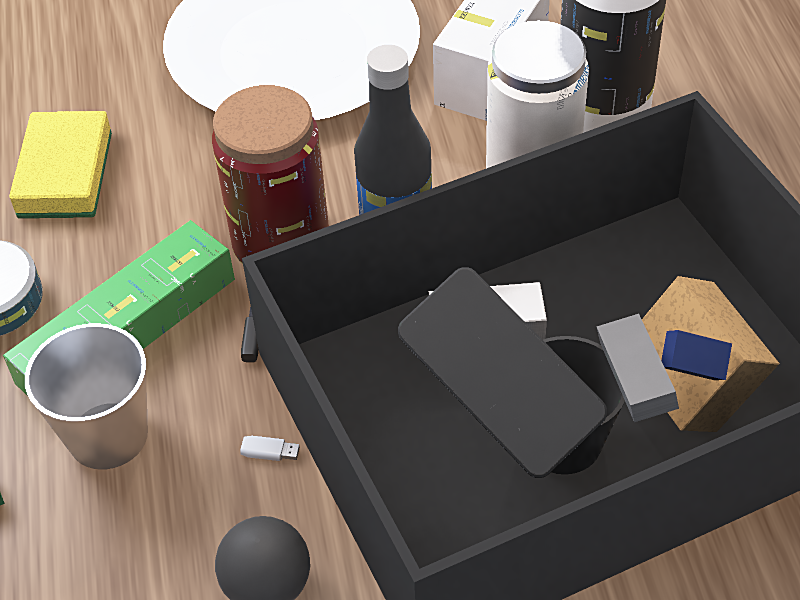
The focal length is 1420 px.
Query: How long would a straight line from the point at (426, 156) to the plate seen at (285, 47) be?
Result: Approximately 35.0 centimetres.
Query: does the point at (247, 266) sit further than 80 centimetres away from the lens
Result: Yes.
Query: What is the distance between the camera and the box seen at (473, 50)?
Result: Looks like 126.7 centimetres.
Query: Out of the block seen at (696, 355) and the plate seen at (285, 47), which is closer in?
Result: The block is in front.
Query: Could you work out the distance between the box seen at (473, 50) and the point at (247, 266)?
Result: About 34.1 centimetres.
